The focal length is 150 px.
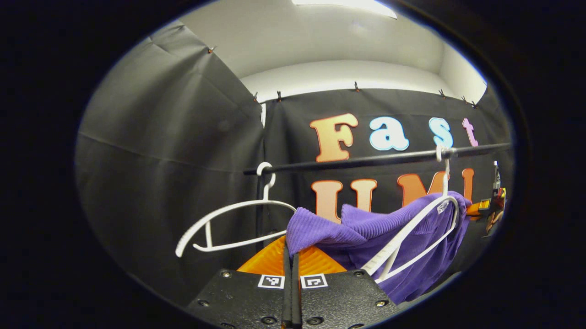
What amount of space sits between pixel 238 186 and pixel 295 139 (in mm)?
465

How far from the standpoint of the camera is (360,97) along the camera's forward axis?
0.778m

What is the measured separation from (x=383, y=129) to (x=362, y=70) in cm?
93.3

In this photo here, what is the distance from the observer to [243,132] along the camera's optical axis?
731mm

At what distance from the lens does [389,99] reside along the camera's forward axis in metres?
0.698

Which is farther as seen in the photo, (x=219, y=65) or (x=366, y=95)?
(x=366, y=95)

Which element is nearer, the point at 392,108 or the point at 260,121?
the point at 392,108

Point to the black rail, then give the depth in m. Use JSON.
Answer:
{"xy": [366, 161], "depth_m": 0.204}

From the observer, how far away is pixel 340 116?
80.4cm

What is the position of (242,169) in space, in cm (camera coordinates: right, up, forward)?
(-23.9, -1.5, 67.9)

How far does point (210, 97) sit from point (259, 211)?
54.3cm

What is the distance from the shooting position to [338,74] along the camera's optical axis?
1.088m

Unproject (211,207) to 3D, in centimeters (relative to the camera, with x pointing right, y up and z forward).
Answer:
(-28.1, -15.9, 43.5)

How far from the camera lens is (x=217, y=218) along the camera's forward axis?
444mm

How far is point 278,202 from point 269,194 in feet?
1.711

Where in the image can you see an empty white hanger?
(229, 224)

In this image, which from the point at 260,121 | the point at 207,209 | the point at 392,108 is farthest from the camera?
the point at 260,121

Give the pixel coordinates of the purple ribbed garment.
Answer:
[366,226]

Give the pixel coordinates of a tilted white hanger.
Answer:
(414,233)

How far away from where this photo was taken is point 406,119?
632 mm

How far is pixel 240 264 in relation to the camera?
1.539ft
